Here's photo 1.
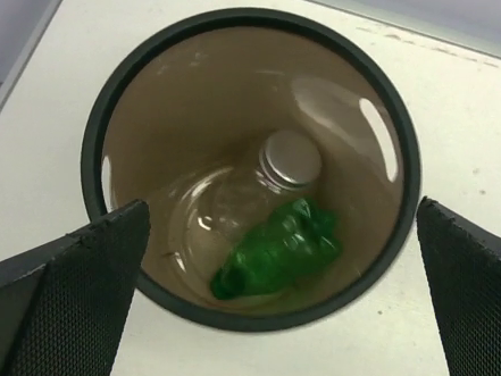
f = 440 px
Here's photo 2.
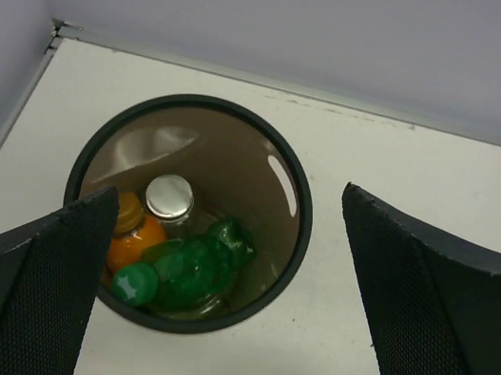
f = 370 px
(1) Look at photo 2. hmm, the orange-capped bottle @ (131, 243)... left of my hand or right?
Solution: Left.
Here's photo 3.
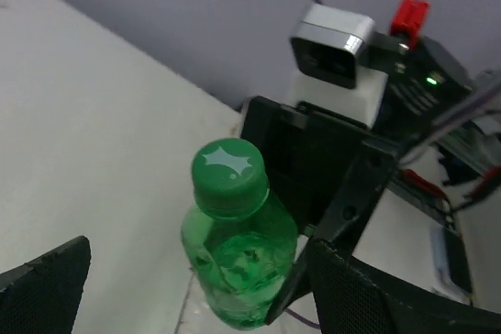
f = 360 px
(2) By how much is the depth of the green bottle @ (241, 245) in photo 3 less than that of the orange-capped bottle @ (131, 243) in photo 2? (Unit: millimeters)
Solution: 176 millimetres.
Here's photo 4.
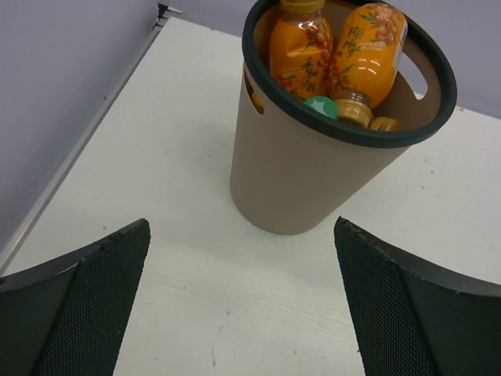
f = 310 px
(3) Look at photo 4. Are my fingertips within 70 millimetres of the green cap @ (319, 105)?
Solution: No.
